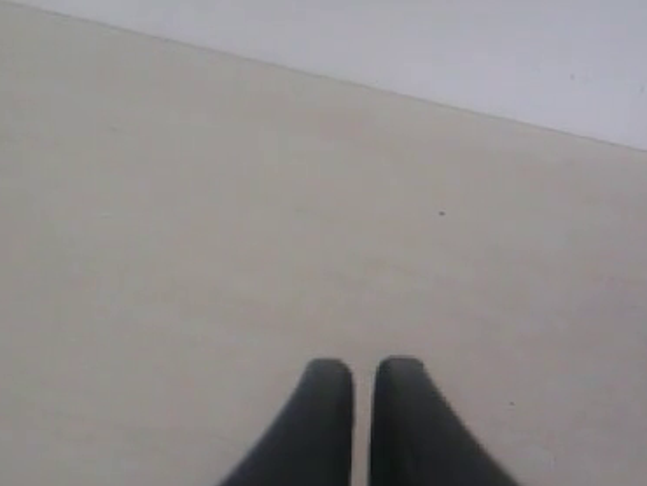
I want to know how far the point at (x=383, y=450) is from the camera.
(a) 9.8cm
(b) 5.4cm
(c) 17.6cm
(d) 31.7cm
a

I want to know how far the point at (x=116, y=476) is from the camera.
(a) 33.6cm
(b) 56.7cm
a

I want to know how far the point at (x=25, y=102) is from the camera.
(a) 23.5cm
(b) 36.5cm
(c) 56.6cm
c

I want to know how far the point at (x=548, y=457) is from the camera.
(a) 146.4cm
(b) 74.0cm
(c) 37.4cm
c

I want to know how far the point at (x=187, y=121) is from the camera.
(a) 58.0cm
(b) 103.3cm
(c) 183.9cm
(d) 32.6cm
a

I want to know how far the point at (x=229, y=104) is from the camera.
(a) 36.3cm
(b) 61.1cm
b

